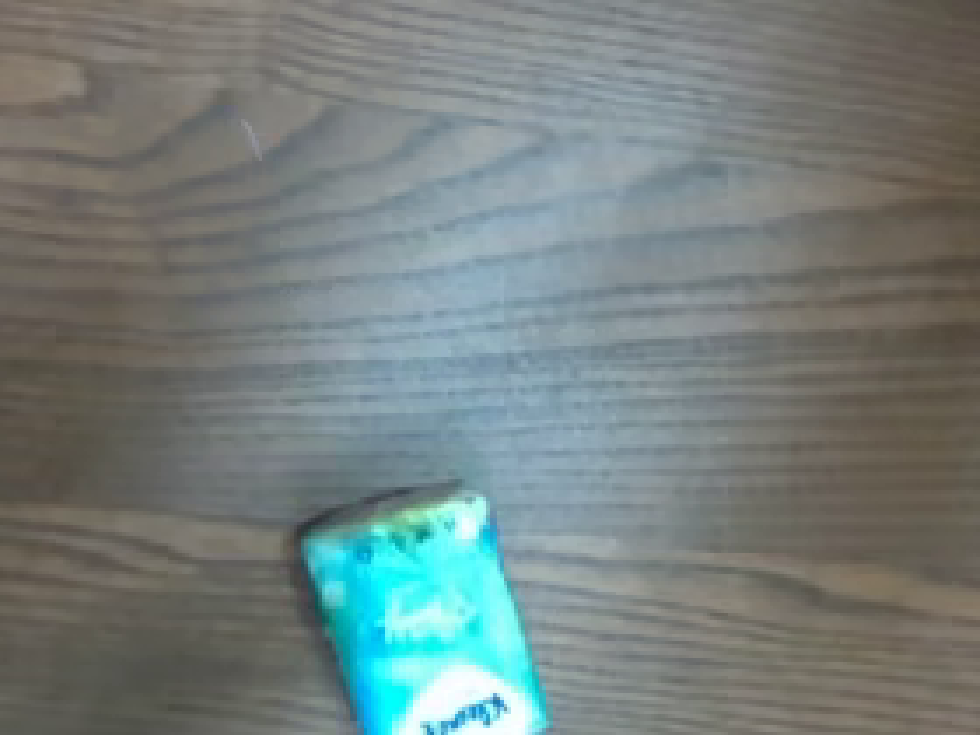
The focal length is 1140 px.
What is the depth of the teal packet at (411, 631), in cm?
31.3
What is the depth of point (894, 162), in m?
0.355
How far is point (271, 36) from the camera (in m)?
0.318
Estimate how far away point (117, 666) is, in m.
0.328
